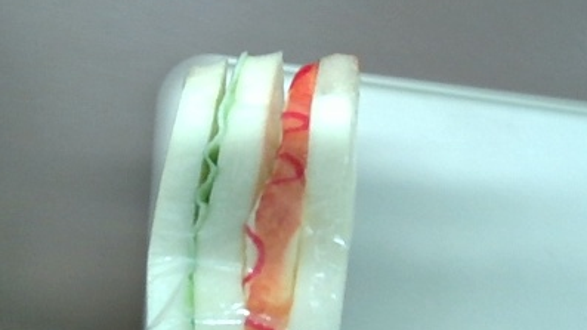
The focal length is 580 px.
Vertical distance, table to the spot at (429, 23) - 0.0 centimetres
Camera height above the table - 36.9 centimetres
